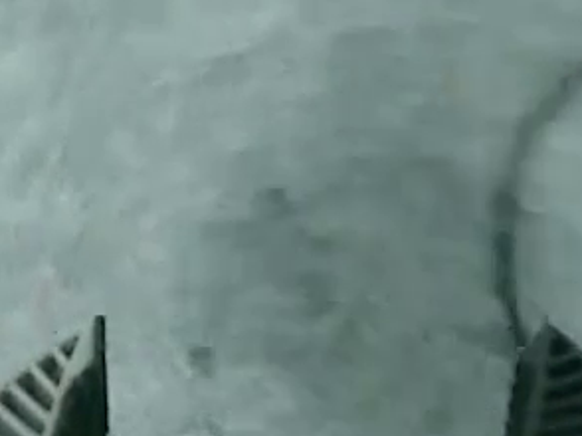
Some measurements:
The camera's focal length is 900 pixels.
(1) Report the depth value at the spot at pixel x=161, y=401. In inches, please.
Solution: 8.2
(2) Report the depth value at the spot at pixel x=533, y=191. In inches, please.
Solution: 8.9
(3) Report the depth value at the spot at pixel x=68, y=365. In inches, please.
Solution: 4.5
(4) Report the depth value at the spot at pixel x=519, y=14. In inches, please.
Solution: 8.9
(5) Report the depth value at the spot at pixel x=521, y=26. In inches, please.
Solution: 8.9
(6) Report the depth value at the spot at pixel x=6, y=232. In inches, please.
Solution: 8.4
